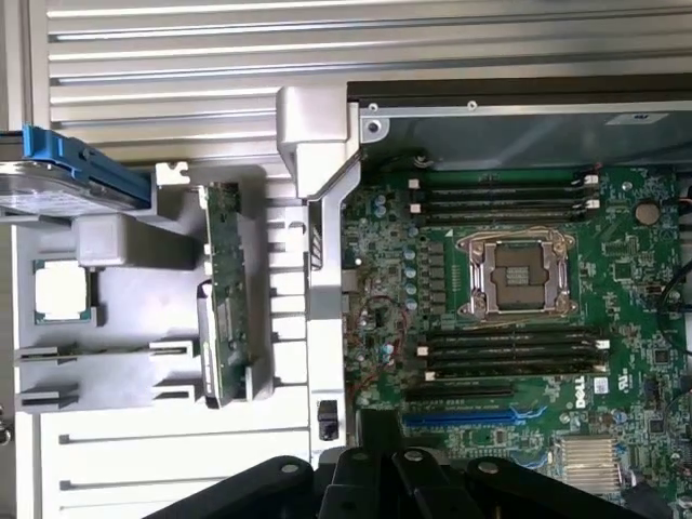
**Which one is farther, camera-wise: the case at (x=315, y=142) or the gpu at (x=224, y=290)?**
the gpu

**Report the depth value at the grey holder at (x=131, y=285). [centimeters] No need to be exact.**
approximately 37cm

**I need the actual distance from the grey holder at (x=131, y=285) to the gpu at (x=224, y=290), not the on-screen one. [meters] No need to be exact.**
approximately 0.12m

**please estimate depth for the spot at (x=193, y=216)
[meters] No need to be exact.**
approximately 0.37m

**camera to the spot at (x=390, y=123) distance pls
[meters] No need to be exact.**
approximately 0.22m

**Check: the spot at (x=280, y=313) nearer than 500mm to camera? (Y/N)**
Y

